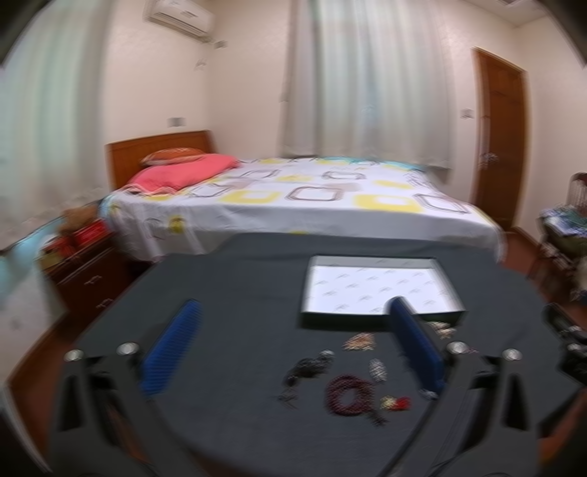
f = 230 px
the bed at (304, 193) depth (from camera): 0.956 metres
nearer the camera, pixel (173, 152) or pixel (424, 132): pixel (173, 152)
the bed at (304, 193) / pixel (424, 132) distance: 1.518 metres
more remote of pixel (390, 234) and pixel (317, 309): pixel (390, 234)
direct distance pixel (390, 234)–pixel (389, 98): 1.566 metres
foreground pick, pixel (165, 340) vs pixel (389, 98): pixel (165, 340)
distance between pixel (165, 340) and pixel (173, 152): 1.572 metres
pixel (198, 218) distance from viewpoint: 0.880 metres
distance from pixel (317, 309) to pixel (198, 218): 0.669 metres
